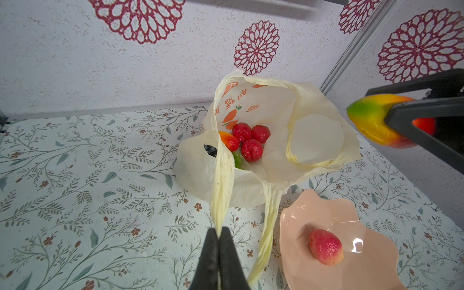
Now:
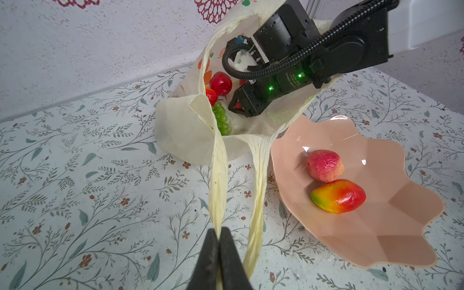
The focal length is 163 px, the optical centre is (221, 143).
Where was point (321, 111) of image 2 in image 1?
[326, 182]
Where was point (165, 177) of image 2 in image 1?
[176, 215]
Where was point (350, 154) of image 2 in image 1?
[348, 237]
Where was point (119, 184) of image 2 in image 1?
[132, 212]
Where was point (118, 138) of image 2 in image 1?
[139, 162]
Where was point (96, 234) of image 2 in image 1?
[103, 260]
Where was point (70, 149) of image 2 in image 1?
[94, 163]
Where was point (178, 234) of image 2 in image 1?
[179, 280]
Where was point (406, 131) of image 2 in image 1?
[400, 224]
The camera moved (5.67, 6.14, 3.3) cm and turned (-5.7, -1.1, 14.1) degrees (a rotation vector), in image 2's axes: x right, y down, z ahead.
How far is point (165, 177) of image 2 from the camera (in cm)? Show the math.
Match in image 1: (176, 215)
Lens distortion: small
Corrected for the turn = (176, 215) rotated by (5.7, 1.1, -14.1) degrees = (197, 204)
Parallax in x = 197 - 165 = 32 px
Pixels from centre = 197 - 221 = -24 px
Depth = (focal length * move right - pixels from centre * move ahead) / parallax = (163 * 5.67 - (-24) * 3.3) / 32 = (924.21 - (-79.2)) / 32 = 1003.41 / 32 = 31.4 cm
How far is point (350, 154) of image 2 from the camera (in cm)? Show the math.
Match in image 1: (348, 237)
Lens distortion: small, but non-square pixels can throw off triangulation
Estimated depth ≈ 33.2 cm
